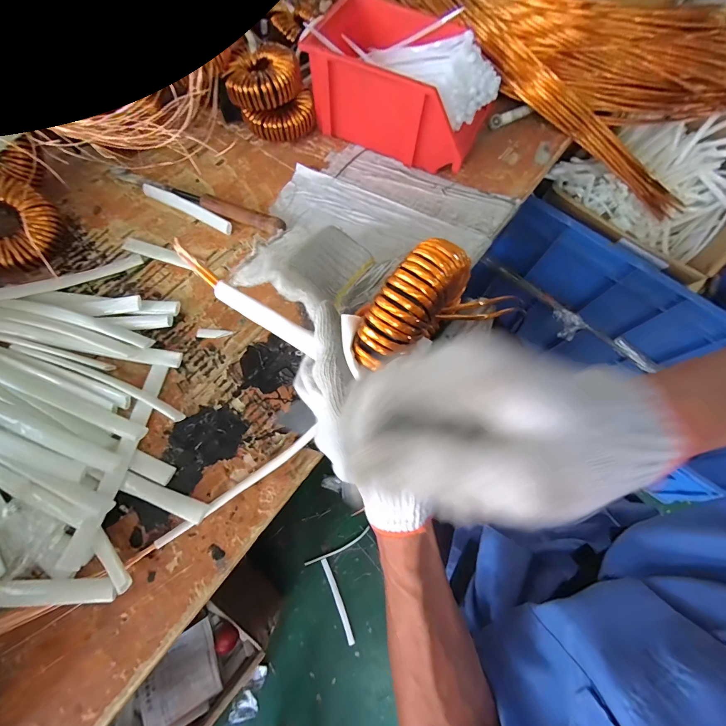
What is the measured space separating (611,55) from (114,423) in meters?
0.89

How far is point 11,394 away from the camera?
1.145 ft

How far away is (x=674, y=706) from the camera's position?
17.4 cm

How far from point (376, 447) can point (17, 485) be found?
0.39 meters

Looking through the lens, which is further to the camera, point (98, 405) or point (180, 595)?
point (98, 405)

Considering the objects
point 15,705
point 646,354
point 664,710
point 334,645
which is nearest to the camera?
point 664,710

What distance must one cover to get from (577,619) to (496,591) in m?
0.17

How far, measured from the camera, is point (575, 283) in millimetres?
691

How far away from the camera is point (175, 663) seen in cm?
68.1

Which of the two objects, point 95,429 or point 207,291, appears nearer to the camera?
point 95,429

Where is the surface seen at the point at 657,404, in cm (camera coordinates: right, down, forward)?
(12.7, 1.8, 14.4)

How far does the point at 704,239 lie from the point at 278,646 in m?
1.42

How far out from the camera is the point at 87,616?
307 mm

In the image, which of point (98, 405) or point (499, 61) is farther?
point (499, 61)

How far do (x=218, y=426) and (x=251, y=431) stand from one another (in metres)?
0.04

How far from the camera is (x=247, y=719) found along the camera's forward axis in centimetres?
87.0

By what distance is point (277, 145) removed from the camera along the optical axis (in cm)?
53.0

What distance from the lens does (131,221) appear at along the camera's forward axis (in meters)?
0.47

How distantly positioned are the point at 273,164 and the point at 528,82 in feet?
1.45

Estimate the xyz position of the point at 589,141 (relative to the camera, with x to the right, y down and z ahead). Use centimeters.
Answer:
(38.5, -37.6, 56.9)

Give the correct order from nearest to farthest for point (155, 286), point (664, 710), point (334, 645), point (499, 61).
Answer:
1. point (664, 710)
2. point (155, 286)
3. point (499, 61)
4. point (334, 645)

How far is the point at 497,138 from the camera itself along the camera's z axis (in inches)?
22.10

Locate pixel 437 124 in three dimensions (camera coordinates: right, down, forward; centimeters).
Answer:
(9.9, -31.5, 44.3)
